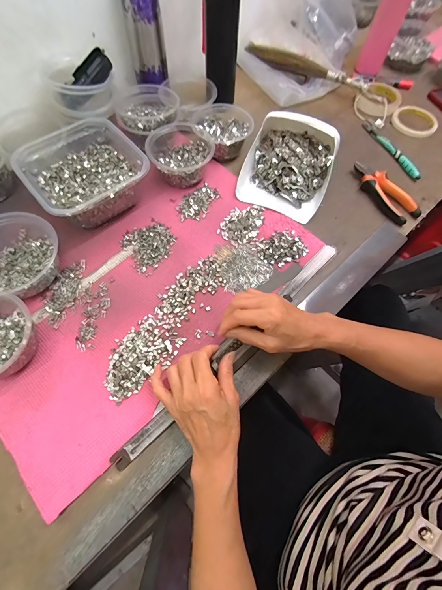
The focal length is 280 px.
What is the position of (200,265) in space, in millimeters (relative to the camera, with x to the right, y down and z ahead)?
(-33, -47, 456)

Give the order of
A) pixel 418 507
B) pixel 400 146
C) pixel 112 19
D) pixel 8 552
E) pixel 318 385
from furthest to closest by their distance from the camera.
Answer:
pixel 318 385 → pixel 400 146 → pixel 112 19 → pixel 8 552 → pixel 418 507

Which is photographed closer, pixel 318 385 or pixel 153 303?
pixel 153 303

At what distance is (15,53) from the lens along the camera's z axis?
46.3cm

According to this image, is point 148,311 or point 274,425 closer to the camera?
point 148,311

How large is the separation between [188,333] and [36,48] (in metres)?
0.538

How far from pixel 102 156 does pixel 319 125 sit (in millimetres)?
384

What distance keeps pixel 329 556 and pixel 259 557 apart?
0.518 ft

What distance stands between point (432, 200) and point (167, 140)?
51.8 centimetres

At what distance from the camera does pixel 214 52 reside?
555 mm

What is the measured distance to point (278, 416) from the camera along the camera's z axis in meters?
0.581

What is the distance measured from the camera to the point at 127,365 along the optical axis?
0.380m

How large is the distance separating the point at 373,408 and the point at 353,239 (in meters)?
0.325

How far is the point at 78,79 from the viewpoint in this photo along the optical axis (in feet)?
1.665

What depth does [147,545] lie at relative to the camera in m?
0.739

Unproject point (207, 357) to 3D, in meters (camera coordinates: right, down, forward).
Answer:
(-0.016, 0.076, 0.344)

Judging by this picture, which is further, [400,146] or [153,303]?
[400,146]

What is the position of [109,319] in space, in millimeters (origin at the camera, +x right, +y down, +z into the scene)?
(-161, 36, 413)

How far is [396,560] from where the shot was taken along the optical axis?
249 mm

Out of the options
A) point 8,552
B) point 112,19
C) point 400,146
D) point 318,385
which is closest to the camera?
point 8,552

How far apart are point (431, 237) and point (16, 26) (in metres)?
1.453

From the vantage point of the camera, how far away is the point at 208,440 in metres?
0.313

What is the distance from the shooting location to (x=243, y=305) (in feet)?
1.159
